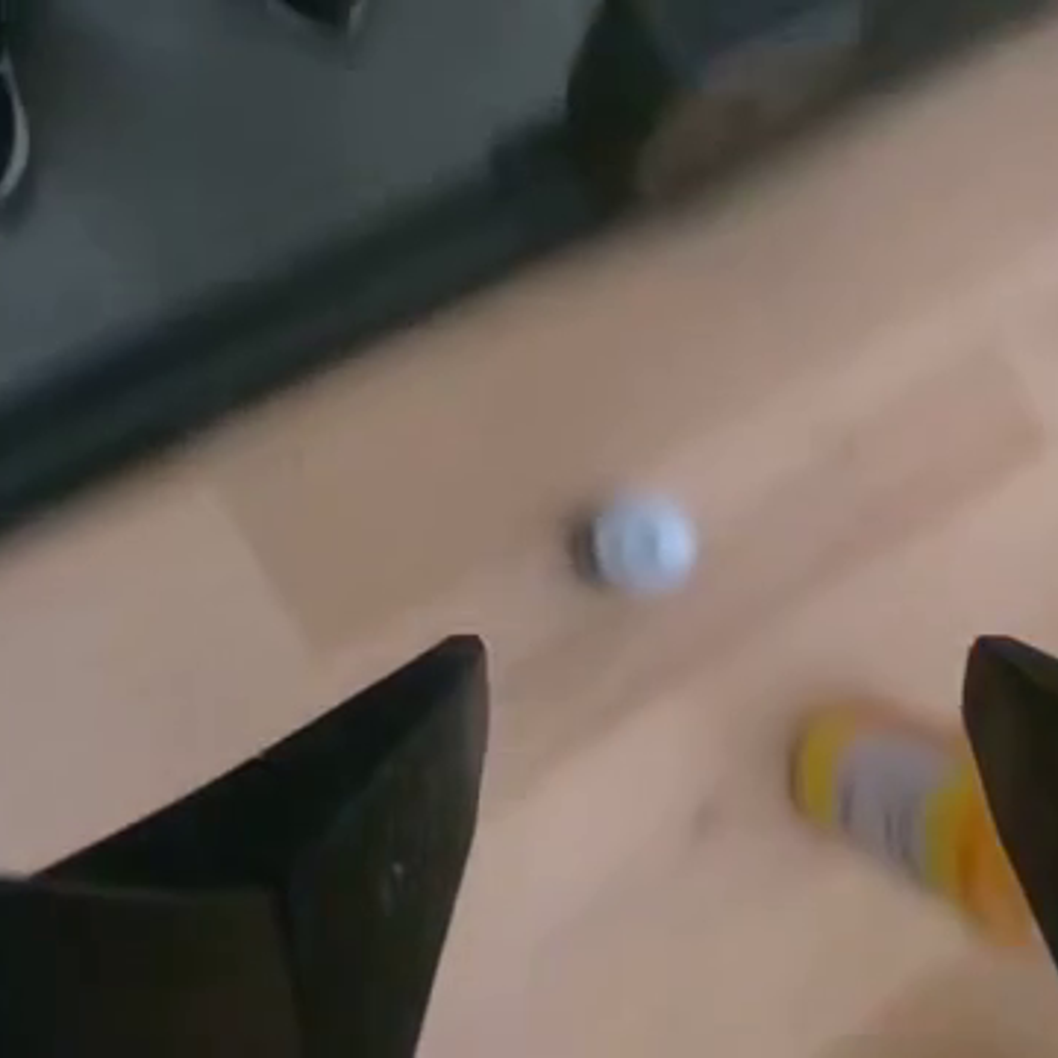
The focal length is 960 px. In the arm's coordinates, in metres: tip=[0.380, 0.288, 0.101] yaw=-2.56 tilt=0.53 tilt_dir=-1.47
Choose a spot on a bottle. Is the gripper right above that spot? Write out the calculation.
Bottle: at (886, 777)
Going straight down, the gripper lands at: (536, 656)
Gap right in the image: about 0.066 m
Gap up in the image: about -0.023 m
Image right, in the arm's axes = (cos(yaw), sin(yaw)) = (cos(-2.56), sin(-2.56)) = (-0.836, -0.549)
Image up, in the arm's axes = (-sin(yaw), cos(yaw)) = (0.549, -0.836)
Move = gap right * image right + gap up * image up = 0.066 * (-0.836, -0.549) + (-0.023) * (0.549, -0.836) = (-0.068, -0.017) m
Target = tip + move = (0.380, 0.288) + (-0.068, -0.017) = (0.312, 0.271) m
Length of the move = sqrt((-0.068)^2 + (-0.017)^2) = 0.070 m
Lined up (within 0.02 m)? 0.070 >= 0.02, so no
